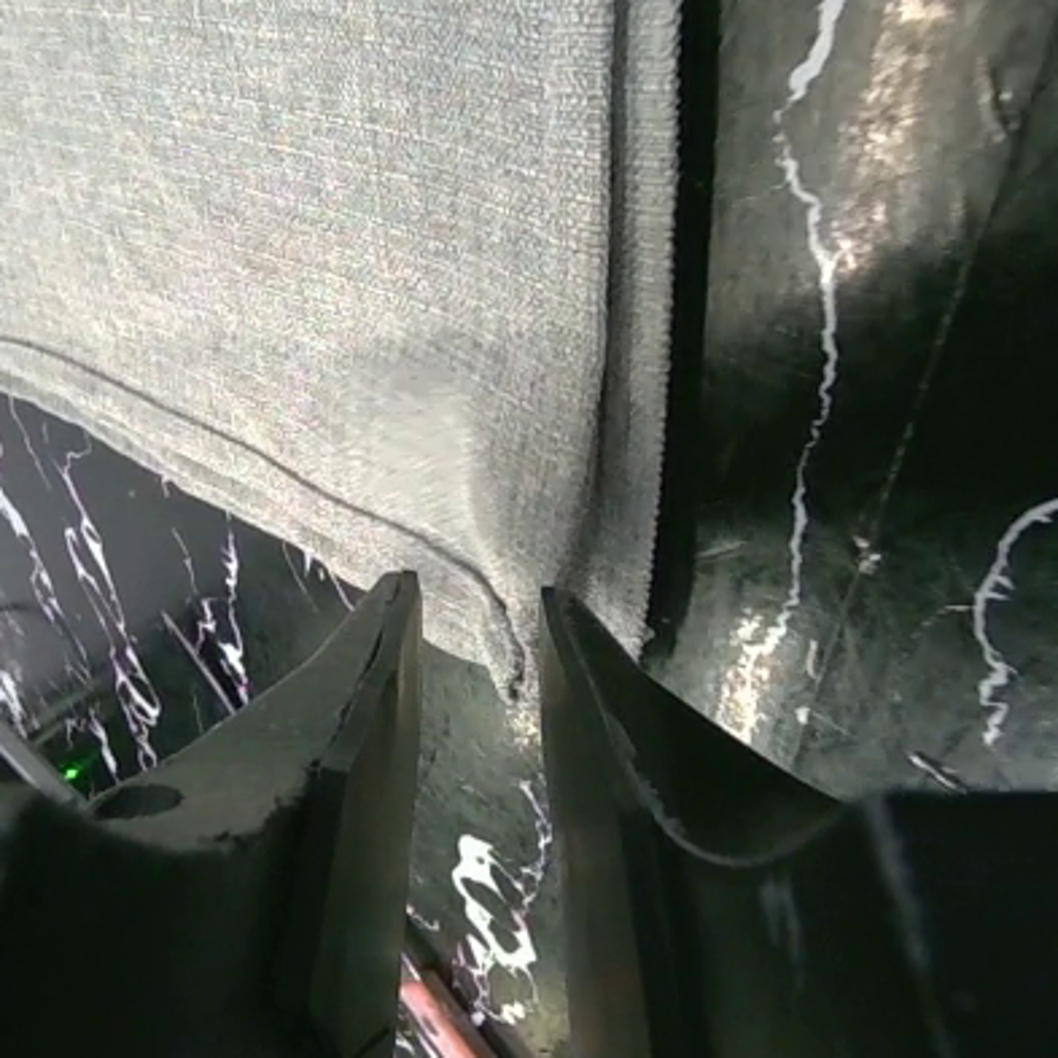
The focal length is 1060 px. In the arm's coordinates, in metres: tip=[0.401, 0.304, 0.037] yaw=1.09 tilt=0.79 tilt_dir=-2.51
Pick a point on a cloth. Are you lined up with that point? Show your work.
Cloth: at (240, 133)
Where the gripper would land if lowered vertically: (546, 550)
Offset right in the picture: about -0.066 m
Offset up in the picture: about 0.051 m
Picture right, in the arm's axes = (cos(yaw), sin(yaw)) = (cos(1.09), sin(1.09)) = (0.462, 0.887)
Picture up, in the arm's axes = (-sin(yaw), cos(yaw)) = (-0.887, 0.462)
Move = offset right * picture right + offset up * picture up = -0.066 * (0.462, 0.887) + 0.051 * (-0.887, 0.462) = (-0.076, -0.035) m
Target = tip + move = (0.401, 0.304) + (-0.076, -0.035) = (0.325, 0.269) m
Distance to move = sqrt((-0.076)^2 + (-0.035)^2) = 0.084 m
Lined up (within 0.02 m)? 0.084 >= 0.02, so no
